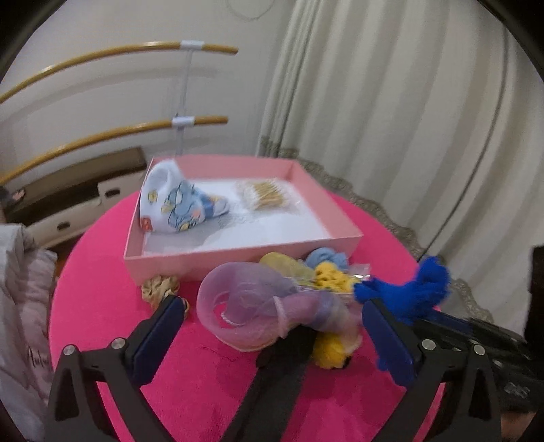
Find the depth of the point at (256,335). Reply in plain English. The point at (256,335) sits about 5.5 inches away.
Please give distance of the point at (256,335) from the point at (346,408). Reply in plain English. About 5.5 inches apart.
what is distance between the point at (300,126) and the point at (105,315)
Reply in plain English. roughly 59.9 inches
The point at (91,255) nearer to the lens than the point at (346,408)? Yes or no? no
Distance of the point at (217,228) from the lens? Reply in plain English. Looks like 12.4 inches.
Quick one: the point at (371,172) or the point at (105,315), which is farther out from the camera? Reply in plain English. I think the point at (371,172).
